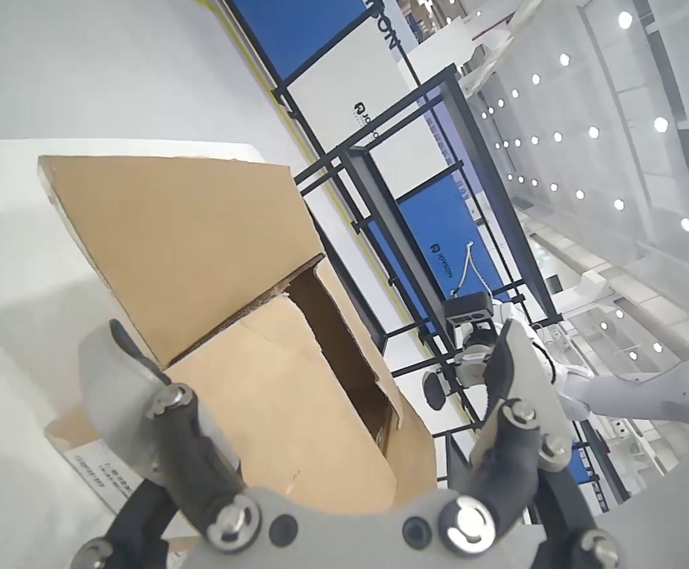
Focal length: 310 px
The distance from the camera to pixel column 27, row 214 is 29.0 centimeters.
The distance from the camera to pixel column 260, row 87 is 274.7 centimeters.
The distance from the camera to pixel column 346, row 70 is 275.2 centimeters.
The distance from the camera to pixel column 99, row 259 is 15.9 centimeters.
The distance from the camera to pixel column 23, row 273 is 26.7 centimeters.
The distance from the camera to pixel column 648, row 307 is 513.4 centimeters.
